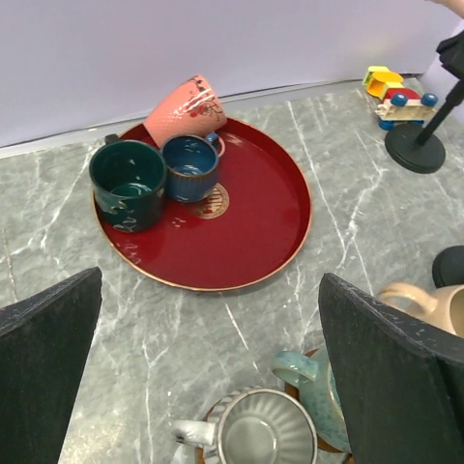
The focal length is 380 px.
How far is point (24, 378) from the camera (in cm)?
9.3
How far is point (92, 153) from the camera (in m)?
0.56
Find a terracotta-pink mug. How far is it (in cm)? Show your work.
Position in the image: (190, 111)
Opposite edges: (153, 137), (215, 95)
Size in pixels = sqrt((215 - 153)**2 + (137 - 95)**2) = 75 px
True size ~ 10.4 cm
Depth = focal length * true size / size in pixels = 380 * 10.4 / 75 = 52.7 cm
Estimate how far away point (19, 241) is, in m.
0.47
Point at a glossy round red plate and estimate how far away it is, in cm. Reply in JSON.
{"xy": [229, 241], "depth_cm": 51.1}
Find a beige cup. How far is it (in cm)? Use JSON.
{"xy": [444, 311], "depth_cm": 34.5}
